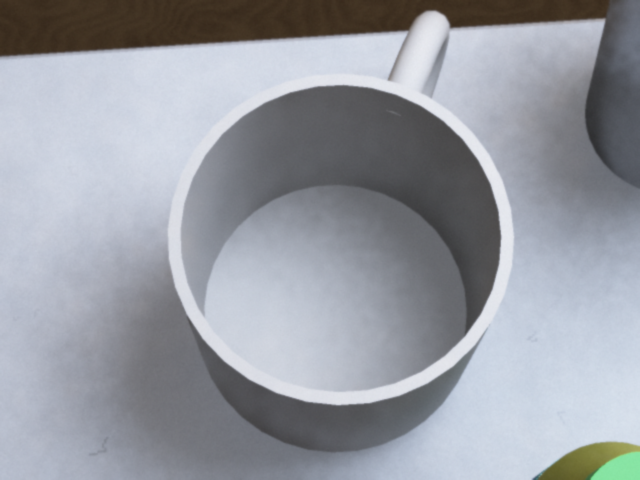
Question: The mug seen at (x=342, y=251) to the spot at pixel (x=218, y=372), how far (cm)? Answer in a sentence.
Answer: The vector from the mug seen at (x=342, y=251) to the spot at pixel (x=218, y=372) has a length of 7 centimeters.

Question: The spot at pixel (x=454, y=299) to the spot at pixel (x=181, y=257), how far (cm)? Answer in a sentence.
Answer: The vector from the spot at pixel (x=454, y=299) to the spot at pixel (x=181, y=257) has a length of 11 centimeters.

Question: The spot at pixel (x=258, y=325) to the spot at pixel (x=636, y=179), how far (cm)? Answer in a sentence.
Answer: The vector from the spot at pixel (x=258, y=325) to the spot at pixel (x=636, y=179) has a length of 12 centimeters.

Question: The spot at pixel (x=554, y=449) to the spot at pixel (x=481, y=189), how far (cm)? Answer in a sentence.
Answer: The vector from the spot at pixel (x=554, y=449) to the spot at pixel (x=481, y=189) has a length of 9 centimeters.

Question: Find the distance between the mug seen at (x=342, y=251) and the camera. [cm] Answer in a sentence.
Answer: In this image, the depth of the mug seen at (x=342, y=251) is roughly 41 centimeters.

